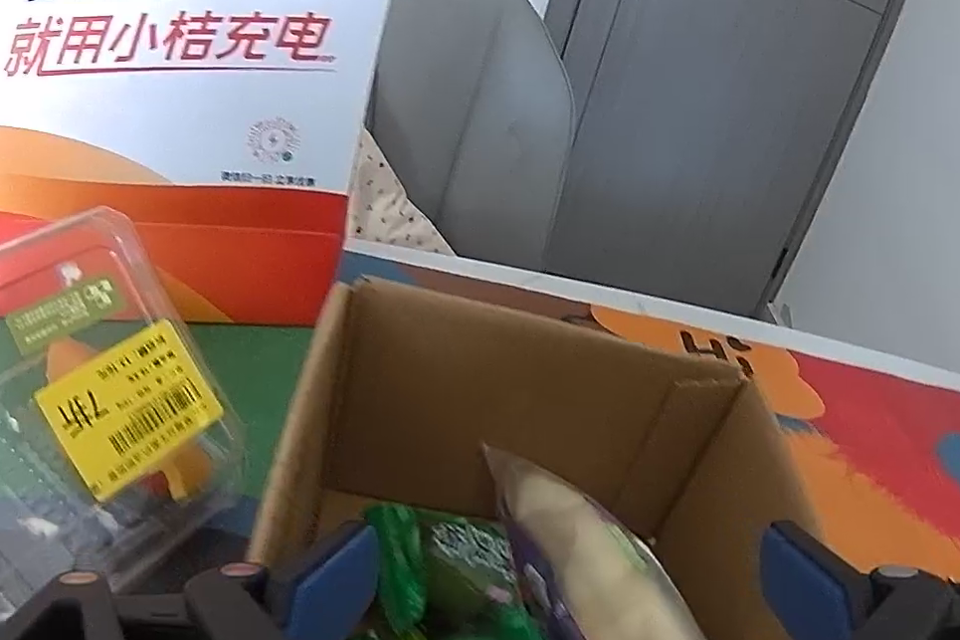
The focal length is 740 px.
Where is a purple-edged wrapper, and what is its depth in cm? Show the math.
Position in the image: (610, 586)
Edge pixels: (547, 627), (654, 558)
Apparent span = √((654 − 547)² + (627 − 558)²) = 127 px
True span ≈ 4.0 cm
Depth = focal length × true span / apparent span = 740 × 4.0 / 127 = 23.3 cm
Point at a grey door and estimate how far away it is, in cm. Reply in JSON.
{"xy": [719, 19], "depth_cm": 170.6}
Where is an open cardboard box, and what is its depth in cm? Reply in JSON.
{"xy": [520, 377], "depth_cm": 26.3}
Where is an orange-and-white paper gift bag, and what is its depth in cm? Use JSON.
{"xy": [192, 69], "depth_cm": 27.9}
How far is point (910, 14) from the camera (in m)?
1.635
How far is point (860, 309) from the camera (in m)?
1.702
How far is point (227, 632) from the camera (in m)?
0.078
